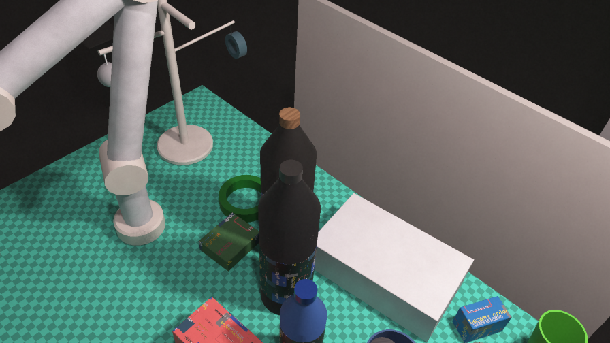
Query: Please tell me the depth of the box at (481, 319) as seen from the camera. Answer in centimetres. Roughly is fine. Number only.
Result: 82
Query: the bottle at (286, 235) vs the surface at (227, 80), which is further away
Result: surface at (227, 80)
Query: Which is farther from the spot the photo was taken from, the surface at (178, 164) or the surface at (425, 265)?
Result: surface at (178, 164)
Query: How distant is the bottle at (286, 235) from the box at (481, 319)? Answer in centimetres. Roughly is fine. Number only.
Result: 36
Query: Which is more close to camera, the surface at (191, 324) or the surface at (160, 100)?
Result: surface at (191, 324)
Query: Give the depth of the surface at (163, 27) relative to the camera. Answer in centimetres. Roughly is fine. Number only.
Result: 91
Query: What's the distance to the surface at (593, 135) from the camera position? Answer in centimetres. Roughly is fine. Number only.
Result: 103
